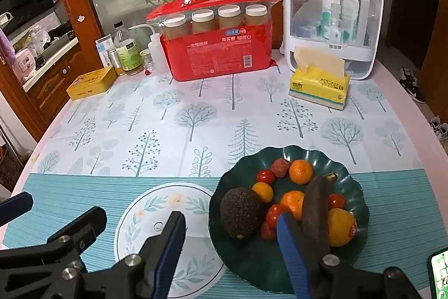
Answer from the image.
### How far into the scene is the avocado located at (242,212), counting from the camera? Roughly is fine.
28 centimeters

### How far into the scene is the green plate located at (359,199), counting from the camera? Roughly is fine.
30 centimeters

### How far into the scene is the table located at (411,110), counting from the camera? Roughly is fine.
44 centimeters

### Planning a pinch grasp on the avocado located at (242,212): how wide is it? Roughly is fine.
6 centimeters

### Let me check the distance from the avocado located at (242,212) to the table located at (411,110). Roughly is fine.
52 centimeters

